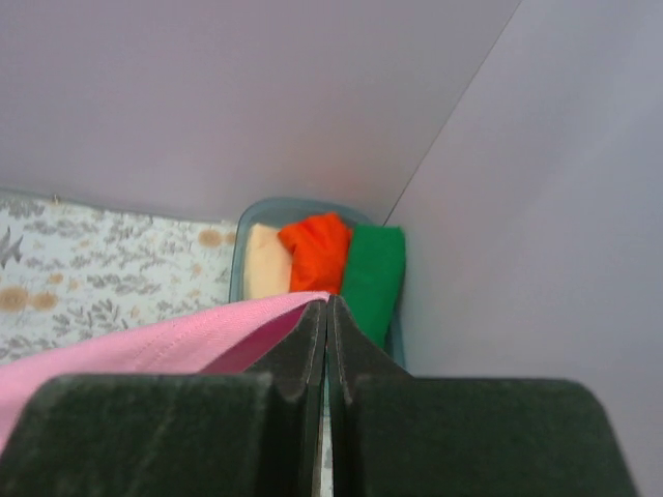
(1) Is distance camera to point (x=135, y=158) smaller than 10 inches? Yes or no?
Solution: no
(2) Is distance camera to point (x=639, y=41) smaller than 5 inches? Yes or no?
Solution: no
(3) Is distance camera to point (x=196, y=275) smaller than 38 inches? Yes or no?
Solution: yes
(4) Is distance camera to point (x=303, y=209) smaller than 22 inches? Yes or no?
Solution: no
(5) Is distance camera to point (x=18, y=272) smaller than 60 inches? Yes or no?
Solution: yes
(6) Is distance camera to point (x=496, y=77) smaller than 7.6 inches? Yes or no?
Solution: no
